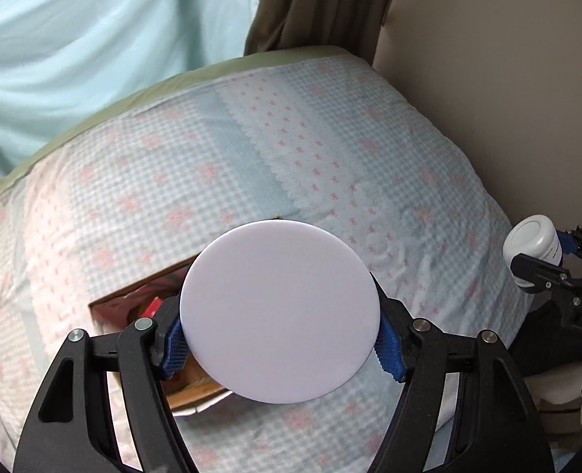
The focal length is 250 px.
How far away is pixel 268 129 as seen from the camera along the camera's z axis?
51.2cm

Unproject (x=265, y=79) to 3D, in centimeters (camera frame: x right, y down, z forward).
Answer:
(-6.5, -40.5, 56.3)

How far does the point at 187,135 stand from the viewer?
481mm

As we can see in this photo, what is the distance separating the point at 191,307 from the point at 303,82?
2.166ft

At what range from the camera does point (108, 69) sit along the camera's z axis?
526mm

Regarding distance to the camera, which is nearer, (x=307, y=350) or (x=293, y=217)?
(x=307, y=350)

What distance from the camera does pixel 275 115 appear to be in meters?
0.529

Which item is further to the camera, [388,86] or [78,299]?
[388,86]

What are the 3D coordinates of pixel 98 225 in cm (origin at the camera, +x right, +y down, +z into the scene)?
(-37.5, -1.2, 39.0)

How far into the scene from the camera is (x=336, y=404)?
0.346m

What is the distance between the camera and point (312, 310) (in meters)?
0.082

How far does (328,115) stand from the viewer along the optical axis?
549 mm

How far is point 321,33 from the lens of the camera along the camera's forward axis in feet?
2.178

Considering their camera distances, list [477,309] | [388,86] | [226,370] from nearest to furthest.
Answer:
[226,370], [477,309], [388,86]

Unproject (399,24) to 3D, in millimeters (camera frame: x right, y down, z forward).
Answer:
(397, -732, 593)

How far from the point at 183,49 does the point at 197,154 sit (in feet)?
1.763

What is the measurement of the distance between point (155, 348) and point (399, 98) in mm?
806

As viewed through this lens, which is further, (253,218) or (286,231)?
(253,218)

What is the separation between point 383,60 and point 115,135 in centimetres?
94.9

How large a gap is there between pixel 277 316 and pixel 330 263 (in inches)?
0.99

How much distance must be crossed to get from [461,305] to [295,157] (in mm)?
468

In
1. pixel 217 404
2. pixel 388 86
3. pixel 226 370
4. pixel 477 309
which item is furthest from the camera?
pixel 388 86

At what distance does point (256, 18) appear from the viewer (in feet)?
1.767
